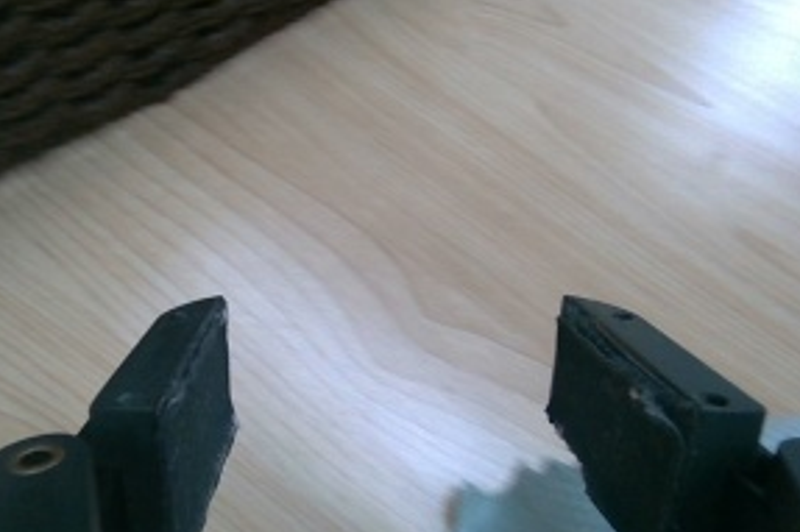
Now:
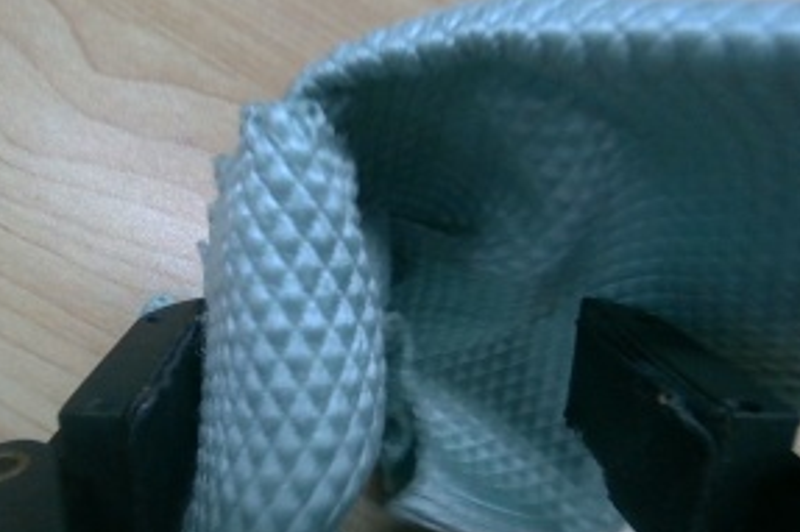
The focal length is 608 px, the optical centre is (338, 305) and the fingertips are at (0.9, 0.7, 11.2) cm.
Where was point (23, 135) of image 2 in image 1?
[384, 359]
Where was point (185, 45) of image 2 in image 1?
[484, 306]
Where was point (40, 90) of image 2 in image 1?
[393, 328]
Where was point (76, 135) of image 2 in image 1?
[418, 363]
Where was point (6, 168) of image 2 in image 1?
[375, 383]
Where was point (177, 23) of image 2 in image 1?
[477, 289]
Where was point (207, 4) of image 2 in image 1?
[496, 277]
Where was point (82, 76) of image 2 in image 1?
[420, 321]
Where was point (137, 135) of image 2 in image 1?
[458, 368]
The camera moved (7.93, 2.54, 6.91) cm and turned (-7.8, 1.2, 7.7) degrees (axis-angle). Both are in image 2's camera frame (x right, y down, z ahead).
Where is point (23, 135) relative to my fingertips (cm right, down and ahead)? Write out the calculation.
Same point in image 1: (384, 359)
Lens distortion: small
With the camera's turn undone = (384, 359) rotated by (7.8, -1.2, -7.7) degrees = (372, 271)
Parallax in x = 372 - 23 = 349 px
Pixels from centre = 372 - 338 = 34 px
Depth = (focal length × move right - pixels from centre × move ahead) / parallax = (608 × 7.93 - 34 × 6.91) / 349 = (4821.44 - 234.94) / 349 = 4586.5 / 349 = 13.1 cm
Right of the camera = (x - centre x) × depth / focal length = (23 - 338) × 13.1 / 608 = -6.8 cm
Down from the camera = (y - centre y) × depth / focal length = (135 - 305) × 13.1 / 608 = -3.7 cm
From the fingertips = (right, down, depth) - fingertips = (-6.8, -3.7, 13.1) - (0.9, 0.7, 11.2) = (-7.7, -4.4, 1.9) cm
If I closed now, would that point be between the fingertips? no
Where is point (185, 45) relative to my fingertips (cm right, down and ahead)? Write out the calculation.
Same point in image 1: (484, 306)
Lens distortion: small
With the camera's turn undone = (484, 306) rotated by (7.8, -1.2, -7.7) degrees = (465, 204)
Parallax in x = 465 - 185 = 280 px
Pixels from centre = 465 - 338 = 127 px
Depth = (focal length × move right - pixels from centre × move ahead) / parallax = (608 × 7.93 - 127 × 6.91) / 280 = (4821.44 - 877.57) / 280 = 3943.87 / 280 = 14.1 cm
Right of the camera = (x - centre x) × depth / focal length = (185 - 338) × 14.1 / 608 = -3.5 cm
Down from the camera = (y - centre y) × depth / focal length = (45 - 305) × 14.1 / 608 = -6.0 cm
From the fingertips = (right, down, depth) - fingertips = (-3.5, -6.0, 14.1) - (0.9, 0.7, 11.2) = (-4.4, -6.7, 2.9) cm
If I closed now, would that point be between the fingertips? no
